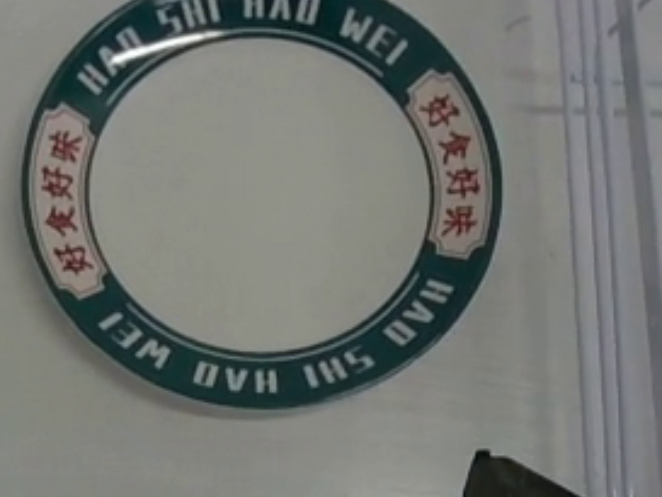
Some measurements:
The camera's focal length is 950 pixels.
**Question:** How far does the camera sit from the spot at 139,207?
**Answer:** It's 365 mm away.

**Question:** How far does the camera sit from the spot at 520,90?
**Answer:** It's 405 mm away.

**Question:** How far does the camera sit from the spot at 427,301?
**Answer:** It's 359 mm away.

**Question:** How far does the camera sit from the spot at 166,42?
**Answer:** It's 389 mm away.

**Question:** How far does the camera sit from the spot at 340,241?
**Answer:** It's 370 mm away.

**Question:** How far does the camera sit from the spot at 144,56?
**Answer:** It's 386 mm away.

